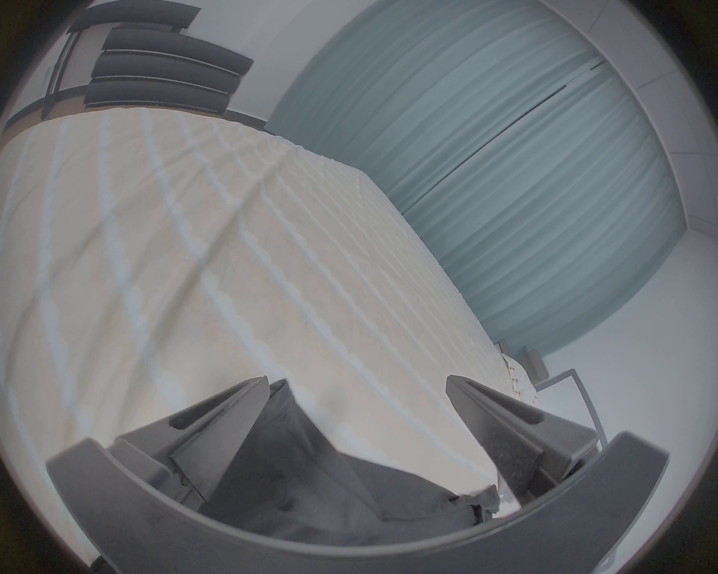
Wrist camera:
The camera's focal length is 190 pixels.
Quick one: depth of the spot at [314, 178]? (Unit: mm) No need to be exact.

465

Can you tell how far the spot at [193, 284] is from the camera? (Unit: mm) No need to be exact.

137

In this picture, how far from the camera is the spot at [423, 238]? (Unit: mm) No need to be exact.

1308

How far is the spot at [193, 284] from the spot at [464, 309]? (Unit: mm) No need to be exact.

1019

